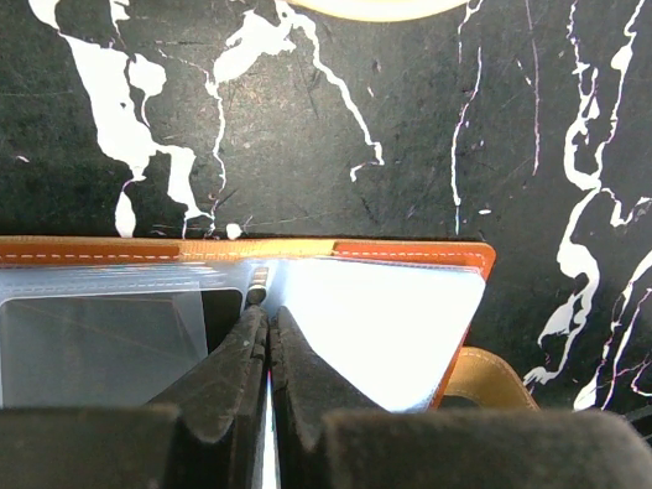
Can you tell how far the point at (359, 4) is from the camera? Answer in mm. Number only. 74
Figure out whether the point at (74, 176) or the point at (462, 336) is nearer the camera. point at (74, 176)
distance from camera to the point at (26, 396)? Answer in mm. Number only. 128
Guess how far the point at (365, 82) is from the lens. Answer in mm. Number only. 131
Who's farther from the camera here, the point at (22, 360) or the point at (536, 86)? point at (536, 86)
